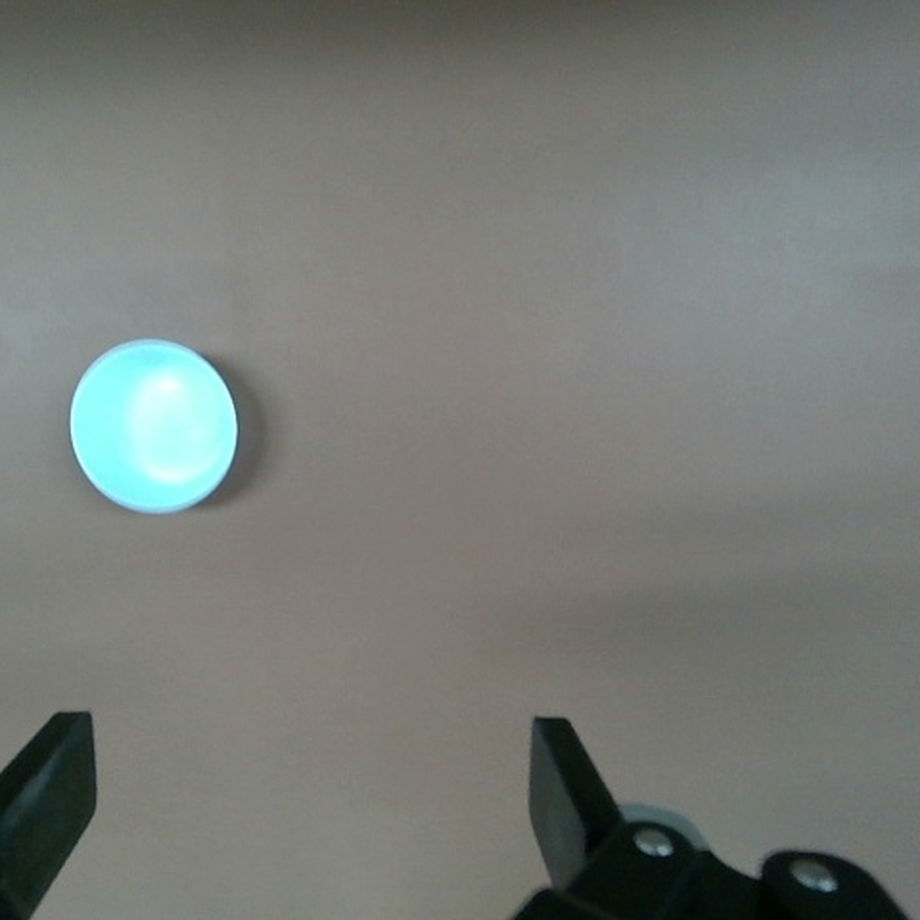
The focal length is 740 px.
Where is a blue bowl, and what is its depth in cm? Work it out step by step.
Pixel: (154, 413)
Edges: (154, 340), (154, 512)
Apparent span = 512 - 340 = 172 px
Real span ≈ 12.6 cm
Depth = focal length × real span / apparent span = 740 × 12.6 / 172 = 54.2 cm
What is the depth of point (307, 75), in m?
0.536
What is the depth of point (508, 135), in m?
0.538
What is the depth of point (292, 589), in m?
0.580
